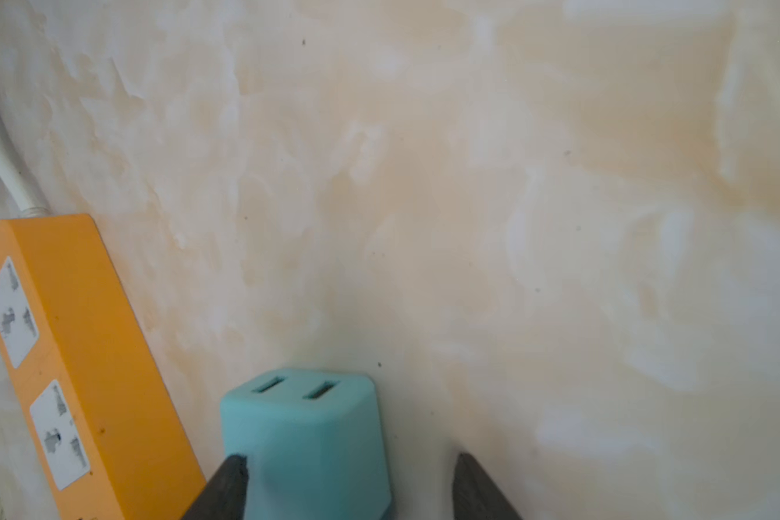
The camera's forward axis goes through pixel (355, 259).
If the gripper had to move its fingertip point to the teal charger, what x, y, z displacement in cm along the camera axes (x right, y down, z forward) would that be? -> (-1.1, -1.6, -0.8)
